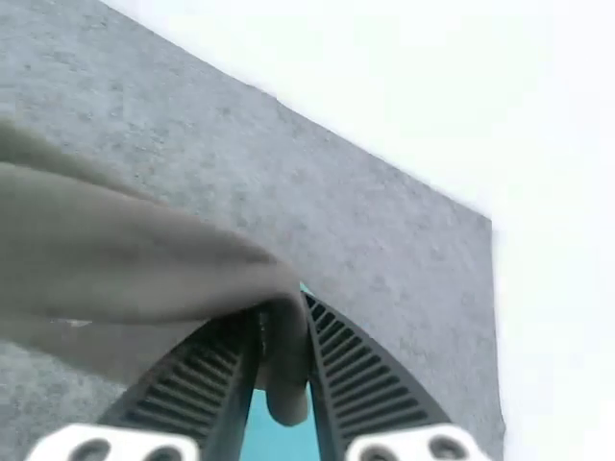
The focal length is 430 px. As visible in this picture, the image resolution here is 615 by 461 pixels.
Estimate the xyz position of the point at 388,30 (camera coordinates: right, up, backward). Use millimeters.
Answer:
(75, 210, -455)

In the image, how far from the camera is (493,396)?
53.9 cm

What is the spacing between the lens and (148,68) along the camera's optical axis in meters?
0.446

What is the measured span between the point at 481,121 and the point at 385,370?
500 millimetres

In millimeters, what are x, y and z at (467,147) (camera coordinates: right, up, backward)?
(197, 110, -569)

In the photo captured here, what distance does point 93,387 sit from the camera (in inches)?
12.71

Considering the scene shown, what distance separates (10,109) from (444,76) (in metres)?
0.425

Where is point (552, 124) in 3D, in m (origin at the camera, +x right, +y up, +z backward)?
(0.281, 0.128, -0.521)

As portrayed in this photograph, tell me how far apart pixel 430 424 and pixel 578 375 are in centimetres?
56.5

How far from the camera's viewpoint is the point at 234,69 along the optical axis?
502 mm

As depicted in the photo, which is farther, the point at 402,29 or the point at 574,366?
the point at 574,366

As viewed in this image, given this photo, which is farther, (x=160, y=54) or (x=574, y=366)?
(x=574, y=366)

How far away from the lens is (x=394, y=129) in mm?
561

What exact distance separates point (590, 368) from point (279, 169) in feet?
1.462

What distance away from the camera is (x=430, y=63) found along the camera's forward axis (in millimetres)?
478

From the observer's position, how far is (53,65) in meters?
0.394

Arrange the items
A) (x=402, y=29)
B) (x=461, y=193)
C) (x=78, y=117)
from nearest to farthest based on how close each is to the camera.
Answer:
(x=78, y=117) → (x=402, y=29) → (x=461, y=193)

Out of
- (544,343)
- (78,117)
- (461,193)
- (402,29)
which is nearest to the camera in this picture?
(78,117)

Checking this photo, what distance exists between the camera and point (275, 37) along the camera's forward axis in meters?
0.481

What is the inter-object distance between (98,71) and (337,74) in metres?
0.252

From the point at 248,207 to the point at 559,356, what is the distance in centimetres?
44.0

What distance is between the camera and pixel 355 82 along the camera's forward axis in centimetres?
51.1
